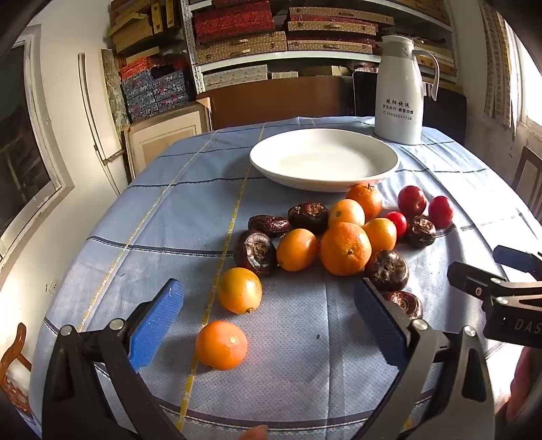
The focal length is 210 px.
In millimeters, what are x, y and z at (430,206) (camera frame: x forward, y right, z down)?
(209, 209, -21)

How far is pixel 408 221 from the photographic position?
199mm

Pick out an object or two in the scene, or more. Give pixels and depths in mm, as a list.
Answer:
- oranges (345,248): 158 mm
- white thermos jug (400,91): 352 mm
- plate (323,158): 365 mm
- cloth-covered table (169,216): 291 mm

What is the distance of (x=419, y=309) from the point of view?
0.390ft

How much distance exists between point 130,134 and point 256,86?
0.890m

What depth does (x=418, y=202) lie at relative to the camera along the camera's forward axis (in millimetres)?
206

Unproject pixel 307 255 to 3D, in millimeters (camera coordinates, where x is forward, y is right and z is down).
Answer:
(175, 33, 28)

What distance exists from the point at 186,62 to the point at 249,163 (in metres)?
1.252

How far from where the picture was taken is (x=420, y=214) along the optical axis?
0.698 ft

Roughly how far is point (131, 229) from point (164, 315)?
0.255 meters

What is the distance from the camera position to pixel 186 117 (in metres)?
1.077

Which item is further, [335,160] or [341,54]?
[341,54]

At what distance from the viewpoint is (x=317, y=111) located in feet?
3.615

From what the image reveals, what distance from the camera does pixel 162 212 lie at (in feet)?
0.997

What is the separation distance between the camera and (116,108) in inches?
39.67

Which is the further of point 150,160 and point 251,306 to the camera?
point 150,160

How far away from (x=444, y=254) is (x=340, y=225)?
0.143 meters

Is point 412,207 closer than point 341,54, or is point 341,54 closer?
point 412,207
